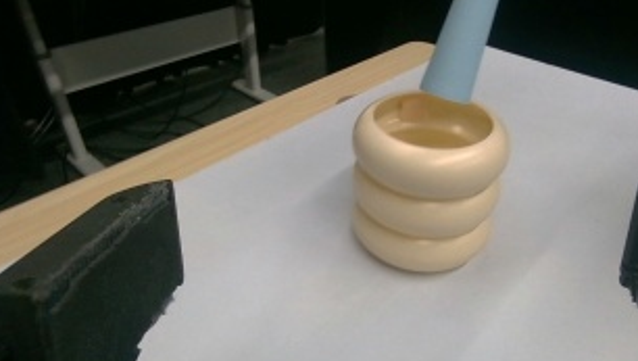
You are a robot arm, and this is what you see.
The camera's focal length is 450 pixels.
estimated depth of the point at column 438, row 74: 10 inches
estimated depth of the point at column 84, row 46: 60 inches
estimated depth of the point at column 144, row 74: 82 inches
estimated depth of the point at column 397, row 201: 11 inches
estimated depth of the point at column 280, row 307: 12 inches
